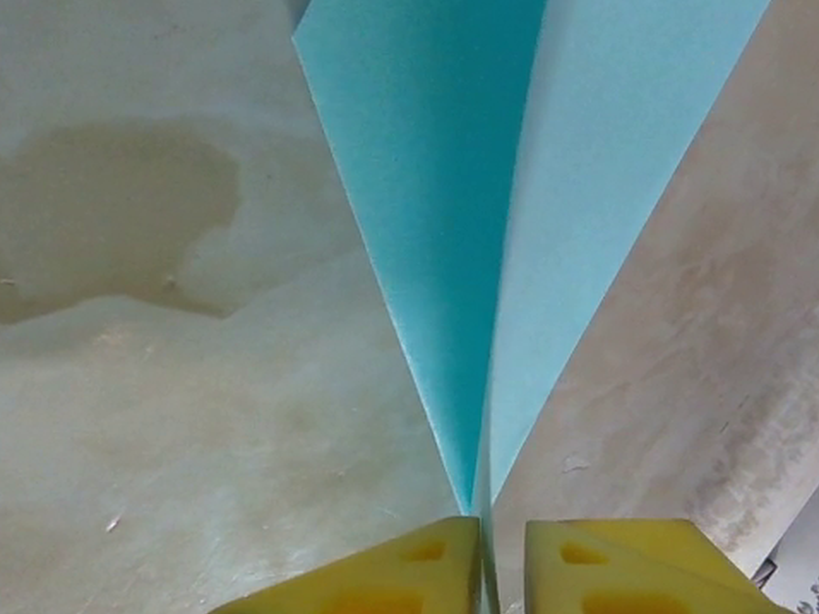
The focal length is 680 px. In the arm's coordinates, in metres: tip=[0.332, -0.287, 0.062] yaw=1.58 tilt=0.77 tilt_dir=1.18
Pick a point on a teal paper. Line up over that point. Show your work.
Teal paper: pixel (418, 28)
Spot straight below the gripper: (332, 368)
Error right in the image ≈ 0.023 m
Error up in the image ≈ 0.055 m
Image right, in the arm's axes = (cos(yaw), sin(yaw)) = (cos(1.58), sin(1.58)) = (-0.009, 1.000)
Image up, in the arm's axes = (-sin(yaw), cos(yaw)) = (-1.000, -0.009)
Move = error right * image right + error up * image up = 0.023 * (-0.009, 1.000) + 0.055 * (-1.000, -0.009) = (-0.055, 0.023) m
Goal = tip + move = (0.332, -0.287) + (-0.055, 0.023) = (0.277, -0.264) m
Length of the move = sqrt((-0.055)^2 + 0.023^2) = 0.060 m
Lined up already (within 0.02 m)? 0.060 >= 0.02, so no
